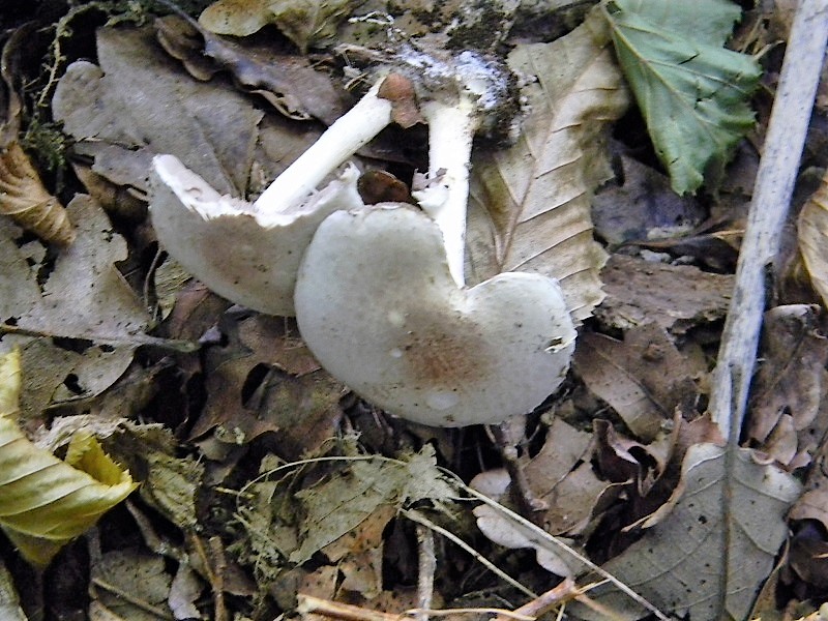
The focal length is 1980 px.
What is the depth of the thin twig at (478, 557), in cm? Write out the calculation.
Edge pixels: (404, 510), (536, 596)
Actual size ≈ 3.5 cm
Size in pixels = √((536 - 404)² + (596 - 510)²) = 158 px
Distance = focal length · actual size / size in pixels = 1980 · 3.5 / 158 = 43.9 cm
